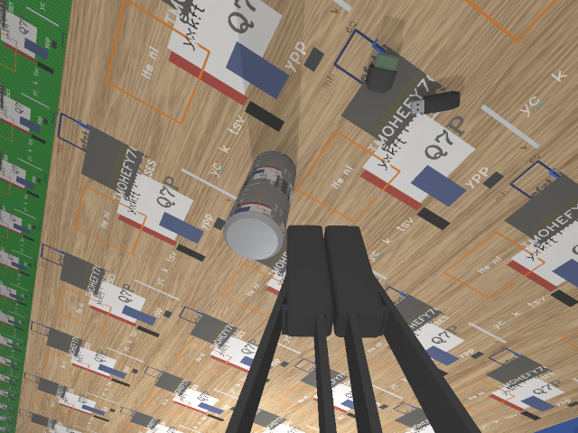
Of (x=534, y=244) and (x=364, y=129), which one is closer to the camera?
(x=364, y=129)

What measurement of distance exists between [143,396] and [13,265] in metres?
1.334

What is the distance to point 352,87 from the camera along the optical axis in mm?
323

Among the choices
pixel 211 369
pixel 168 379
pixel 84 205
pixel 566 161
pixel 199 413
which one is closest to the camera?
pixel 566 161

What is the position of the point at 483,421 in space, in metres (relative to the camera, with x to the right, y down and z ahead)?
(0.399, 0.422, 0.660)

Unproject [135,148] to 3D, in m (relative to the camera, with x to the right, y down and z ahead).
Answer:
(-0.185, -0.082, 0.389)

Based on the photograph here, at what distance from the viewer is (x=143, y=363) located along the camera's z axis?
0.675 m

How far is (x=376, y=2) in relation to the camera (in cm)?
28.1

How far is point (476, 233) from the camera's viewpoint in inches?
15.92

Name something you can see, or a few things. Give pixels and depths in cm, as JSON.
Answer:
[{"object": "USB stick", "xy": [436, 103], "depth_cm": 31.4}, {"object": "can", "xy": [262, 207], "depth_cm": 27.0}, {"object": "plug", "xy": [381, 73], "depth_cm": 29.7}]

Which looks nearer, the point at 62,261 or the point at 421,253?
the point at 421,253

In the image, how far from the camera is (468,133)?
33.6 centimetres

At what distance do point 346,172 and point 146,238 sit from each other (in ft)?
0.995

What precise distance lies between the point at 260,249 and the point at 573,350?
0.558 metres

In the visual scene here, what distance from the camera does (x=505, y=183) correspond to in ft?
1.191

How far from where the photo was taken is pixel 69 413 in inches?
34.16

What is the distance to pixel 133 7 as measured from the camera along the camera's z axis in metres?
0.304

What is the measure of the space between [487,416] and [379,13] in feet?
2.478
